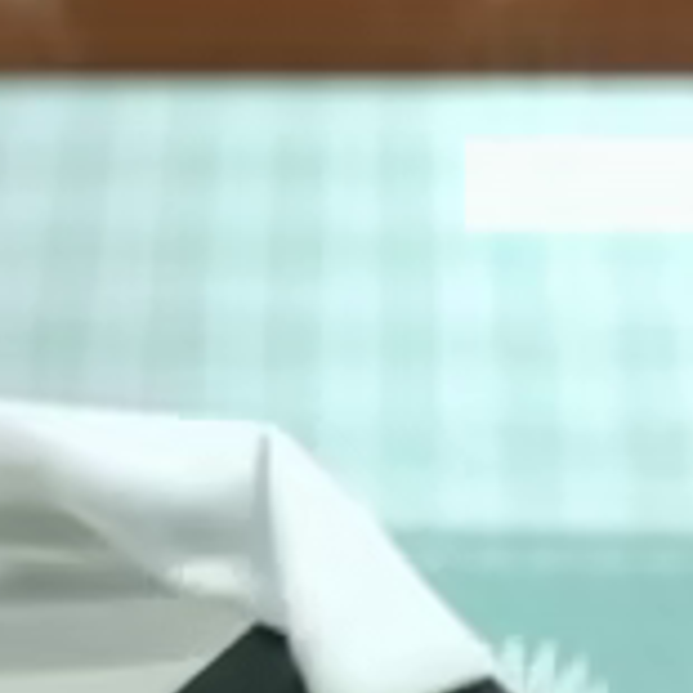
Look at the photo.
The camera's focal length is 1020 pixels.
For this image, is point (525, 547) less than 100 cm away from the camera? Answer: Yes
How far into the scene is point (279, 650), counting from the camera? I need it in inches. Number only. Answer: 6.0
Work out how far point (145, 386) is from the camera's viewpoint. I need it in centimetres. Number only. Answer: 67.8
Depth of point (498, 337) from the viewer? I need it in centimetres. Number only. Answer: 69.6
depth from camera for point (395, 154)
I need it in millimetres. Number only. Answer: 764
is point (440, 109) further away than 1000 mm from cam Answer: No
